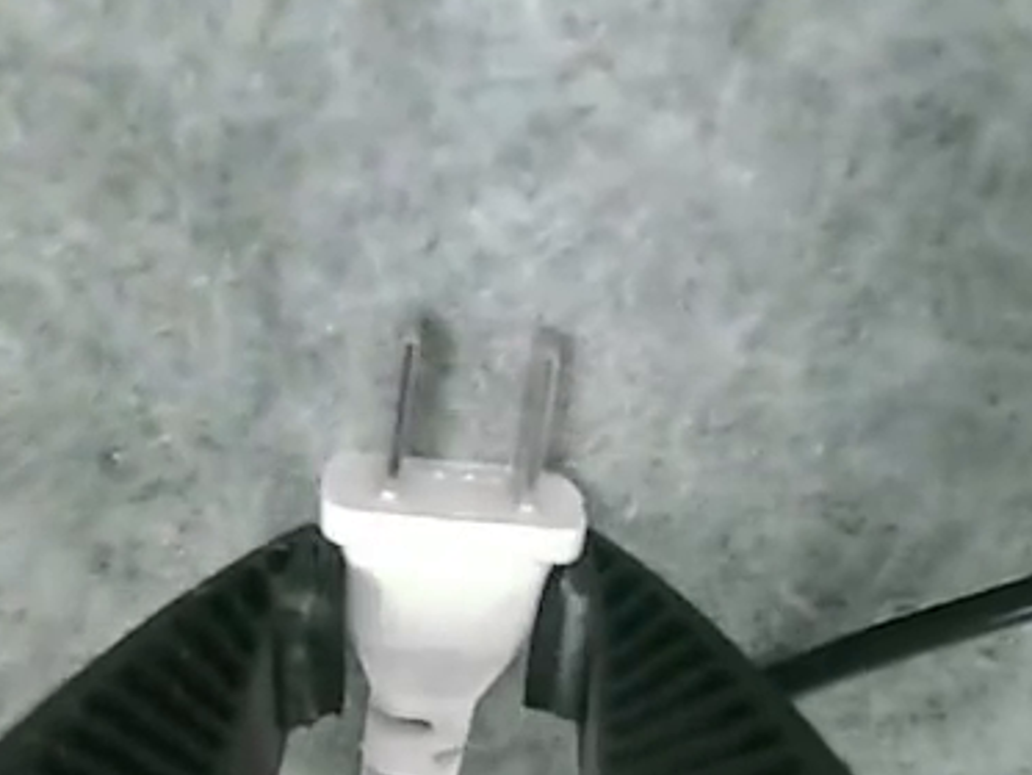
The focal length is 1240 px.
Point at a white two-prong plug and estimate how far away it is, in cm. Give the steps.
Pixel: (452, 546)
Edge pixels: (350, 593), (564, 564)
Size in pixels = √((564 − 350)² + (593 − 564)²) = 216 px
Physical size ≈ 2.0 cm
Distance from the camera = focal length × physical size / size in pixels = 1240 × 2.0 / 216 = 11.5 cm
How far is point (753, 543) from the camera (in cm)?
12.7
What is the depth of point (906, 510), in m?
0.126
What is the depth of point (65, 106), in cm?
10.3
